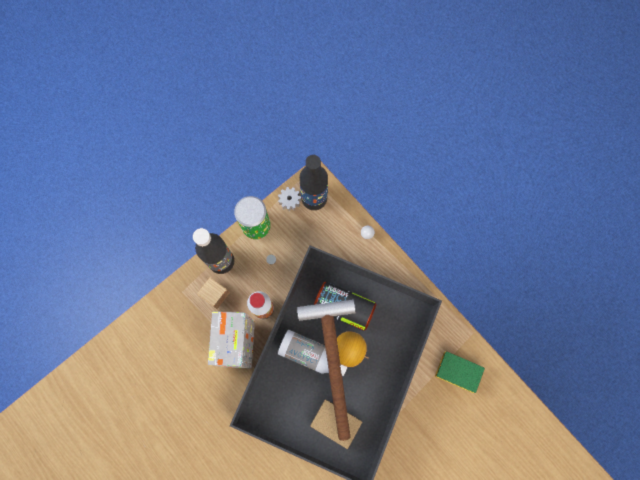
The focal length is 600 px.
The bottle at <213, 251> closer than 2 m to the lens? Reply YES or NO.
YES
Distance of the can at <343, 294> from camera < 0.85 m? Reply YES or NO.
NO
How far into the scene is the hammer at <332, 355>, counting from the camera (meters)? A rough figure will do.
~1.2 m
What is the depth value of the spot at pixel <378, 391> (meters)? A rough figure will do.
~1.3 m
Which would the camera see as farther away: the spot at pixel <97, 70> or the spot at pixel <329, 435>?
The spot at pixel <97, 70>
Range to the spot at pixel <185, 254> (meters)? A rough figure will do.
~2.3 m
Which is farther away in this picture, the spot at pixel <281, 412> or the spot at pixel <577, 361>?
The spot at pixel <577, 361>
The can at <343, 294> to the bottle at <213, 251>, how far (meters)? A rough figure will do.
~0.3 m
